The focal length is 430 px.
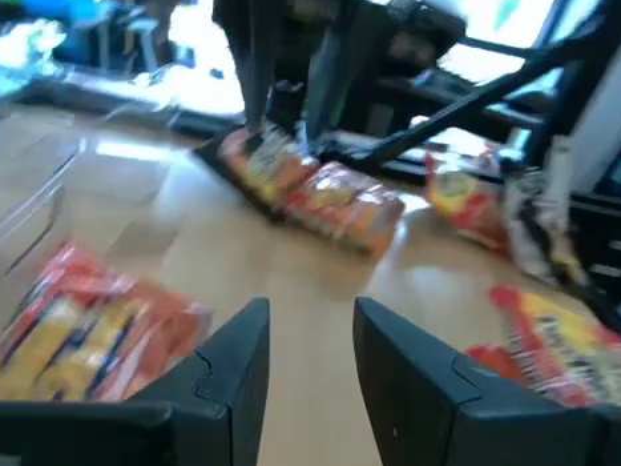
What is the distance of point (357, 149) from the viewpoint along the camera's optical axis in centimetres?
63.9

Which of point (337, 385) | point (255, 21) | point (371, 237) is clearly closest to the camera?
point (255, 21)

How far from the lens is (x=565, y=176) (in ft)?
1.929

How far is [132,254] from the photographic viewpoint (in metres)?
0.365

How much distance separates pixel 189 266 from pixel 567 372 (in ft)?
0.911

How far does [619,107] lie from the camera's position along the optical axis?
112.67 inches

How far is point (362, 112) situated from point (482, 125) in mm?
268

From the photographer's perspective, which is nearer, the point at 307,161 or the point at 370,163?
the point at 307,161

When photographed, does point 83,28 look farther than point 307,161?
Yes

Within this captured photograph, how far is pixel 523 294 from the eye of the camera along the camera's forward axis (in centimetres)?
27.4

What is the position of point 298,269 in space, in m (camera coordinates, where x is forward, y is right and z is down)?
(0.405, -0.012, 0.034)

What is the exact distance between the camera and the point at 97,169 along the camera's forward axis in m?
0.475

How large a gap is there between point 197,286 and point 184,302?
2.81 inches

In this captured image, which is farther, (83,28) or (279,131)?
(83,28)

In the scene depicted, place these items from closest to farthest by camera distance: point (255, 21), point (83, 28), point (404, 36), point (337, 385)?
point (255, 21) < point (404, 36) < point (337, 385) < point (83, 28)

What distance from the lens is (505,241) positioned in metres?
0.515

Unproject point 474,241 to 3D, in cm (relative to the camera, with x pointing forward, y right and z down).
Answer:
(54.1, 19.6, 1.1)

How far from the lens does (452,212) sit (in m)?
0.516

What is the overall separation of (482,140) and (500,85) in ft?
1.231

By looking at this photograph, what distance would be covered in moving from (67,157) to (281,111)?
27.8cm

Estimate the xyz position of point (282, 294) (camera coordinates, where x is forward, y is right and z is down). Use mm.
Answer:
(367, -25, 53)

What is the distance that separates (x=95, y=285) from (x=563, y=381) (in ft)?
0.849

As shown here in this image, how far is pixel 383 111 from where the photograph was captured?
1021 mm
